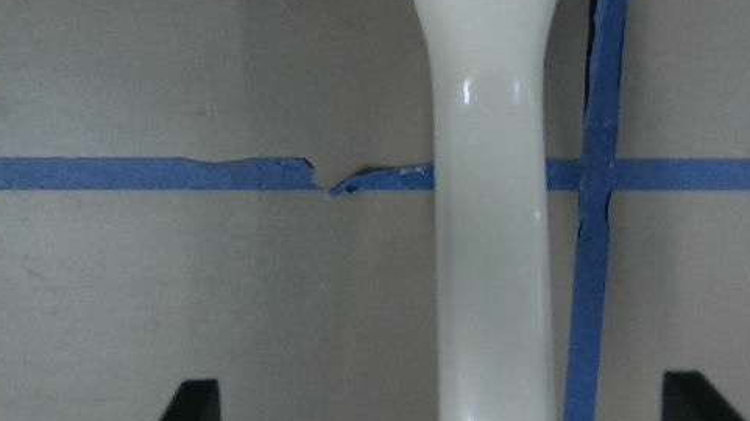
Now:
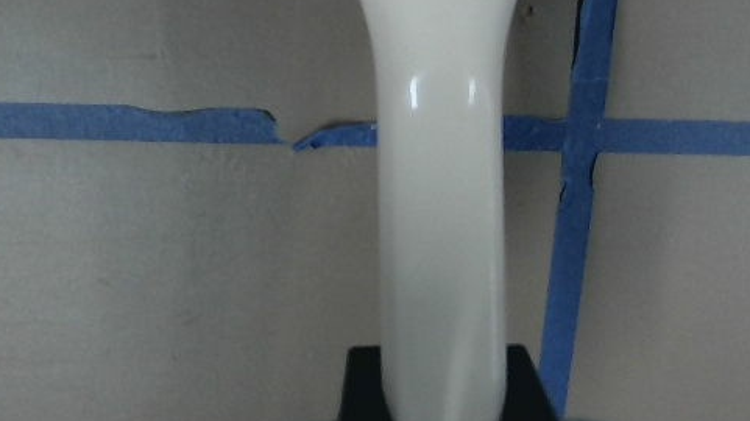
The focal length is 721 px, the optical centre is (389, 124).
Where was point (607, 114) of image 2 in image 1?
[618, 155]
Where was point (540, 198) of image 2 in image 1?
[559, 235]
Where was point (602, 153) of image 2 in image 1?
[616, 191]
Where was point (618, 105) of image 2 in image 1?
[628, 146]
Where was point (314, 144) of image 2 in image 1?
[349, 188]
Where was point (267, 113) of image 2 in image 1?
[305, 160]
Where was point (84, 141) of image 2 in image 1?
[140, 191]
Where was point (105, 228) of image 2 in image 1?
[157, 271]
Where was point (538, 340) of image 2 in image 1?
[563, 372]
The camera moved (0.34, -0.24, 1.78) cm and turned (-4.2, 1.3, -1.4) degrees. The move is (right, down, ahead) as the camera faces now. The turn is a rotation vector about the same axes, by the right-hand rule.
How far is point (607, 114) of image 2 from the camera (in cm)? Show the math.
Same point in image 1: (618, 155)
Lens distortion: small
With the camera's turn undone = (618, 155) rotated by (4.2, -1.3, 1.4) degrees = (600, 107)
Shift in x = 600 − 607 = -7 px, too small to triangulate
Depth ≈ 19.5 cm
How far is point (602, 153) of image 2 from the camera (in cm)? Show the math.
Same point in image 1: (616, 191)
Lens distortion: small
With the camera's turn undone = (616, 191) rotated by (4.2, -1.3, 1.4) degrees = (596, 143)
Shift in y = 143 − 153 = -10 px
Pixels from centre = 143 − 124 = 19 px
Depth = (focal length × move down − pixels from centre × move ahead) / shift = (721 × (-0.24) − 19 × 1.78) / (-10) = (-173.04 − 33.82) / (-10) = -206.86 / (-10) = 20.7 cm
